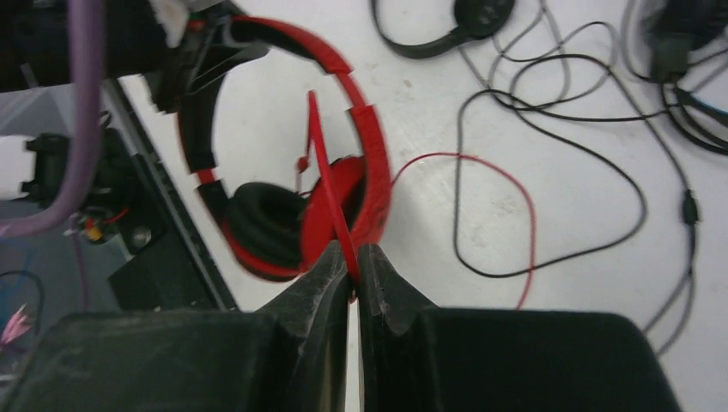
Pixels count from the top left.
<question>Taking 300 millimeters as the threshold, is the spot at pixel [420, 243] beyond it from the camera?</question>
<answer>yes</answer>
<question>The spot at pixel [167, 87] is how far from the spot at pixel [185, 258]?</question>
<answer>About 349 millimeters.</answer>
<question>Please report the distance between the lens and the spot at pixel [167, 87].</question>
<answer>Somewhere near 228 millimeters.</answer>
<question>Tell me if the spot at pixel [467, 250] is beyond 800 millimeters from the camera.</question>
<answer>no</answer>
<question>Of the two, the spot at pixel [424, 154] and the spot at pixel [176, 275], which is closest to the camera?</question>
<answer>The spot at pixel [424, 154] is in front.</answer>
